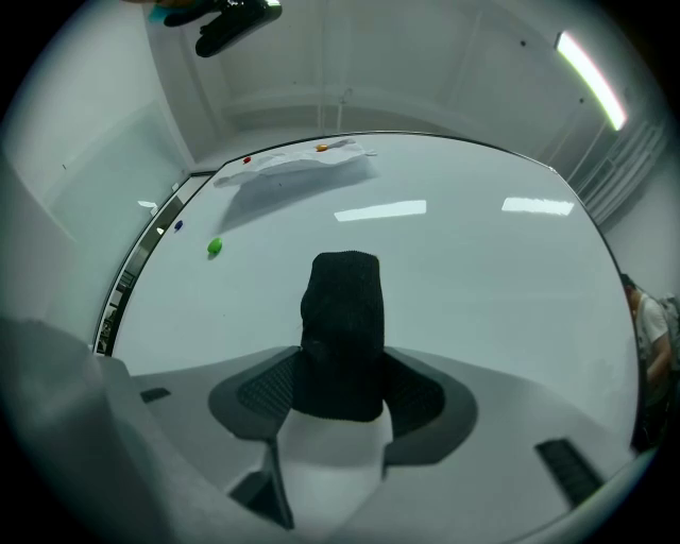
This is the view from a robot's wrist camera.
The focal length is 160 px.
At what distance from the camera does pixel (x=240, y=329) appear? 14.2 cm or so.
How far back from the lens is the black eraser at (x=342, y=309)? About 10.0 cm.
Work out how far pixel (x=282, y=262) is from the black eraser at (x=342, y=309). Just about 10.6 cm.
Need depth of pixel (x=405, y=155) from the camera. Depth: 26.3 cm.
